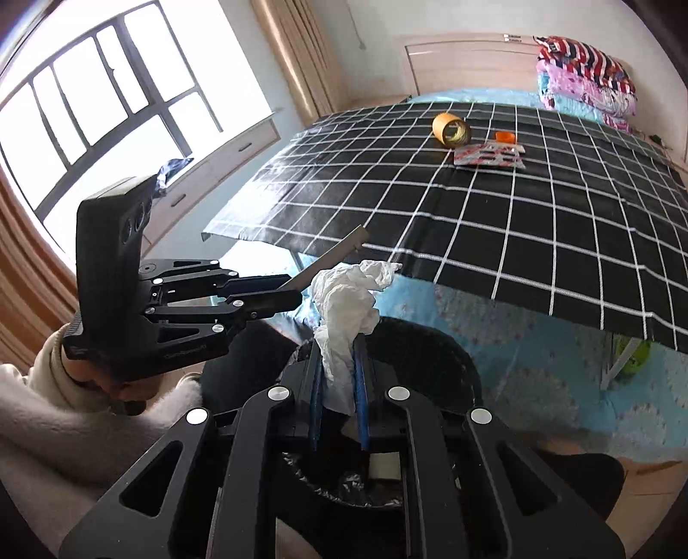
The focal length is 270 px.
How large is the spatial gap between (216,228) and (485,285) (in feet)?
1.340

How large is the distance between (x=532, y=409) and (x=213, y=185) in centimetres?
170.1

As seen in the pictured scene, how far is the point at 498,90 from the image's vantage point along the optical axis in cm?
125.2

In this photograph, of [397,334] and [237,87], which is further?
[237,87]

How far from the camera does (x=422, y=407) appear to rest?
70 mm

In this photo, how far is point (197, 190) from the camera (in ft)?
4.244

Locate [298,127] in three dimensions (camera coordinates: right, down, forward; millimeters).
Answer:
(-336, -1147, 1707)

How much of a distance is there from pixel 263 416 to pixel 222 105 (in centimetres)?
241.8

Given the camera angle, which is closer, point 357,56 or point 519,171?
point 519,171

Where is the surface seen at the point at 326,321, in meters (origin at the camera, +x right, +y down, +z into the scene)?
(-0.007, 0.016, 0.109)

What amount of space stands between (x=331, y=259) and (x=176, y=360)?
0.414 feet

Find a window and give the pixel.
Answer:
(107, 107)

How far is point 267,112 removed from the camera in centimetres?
153.5

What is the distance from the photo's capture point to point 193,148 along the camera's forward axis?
1741 mm

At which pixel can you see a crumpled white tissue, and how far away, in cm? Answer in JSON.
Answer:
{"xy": [346, 301], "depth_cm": 11.0}

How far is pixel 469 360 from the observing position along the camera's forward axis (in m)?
0.264

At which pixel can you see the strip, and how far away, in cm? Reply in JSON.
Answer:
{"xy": [335, 257], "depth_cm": 19.5}

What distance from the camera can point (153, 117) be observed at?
1.355 m

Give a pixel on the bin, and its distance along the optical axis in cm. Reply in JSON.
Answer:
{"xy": [430, 352], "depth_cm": 29.0}

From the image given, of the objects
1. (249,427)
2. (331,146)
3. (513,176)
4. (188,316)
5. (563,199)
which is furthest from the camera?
(331,146)

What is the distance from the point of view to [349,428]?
1.236 feet
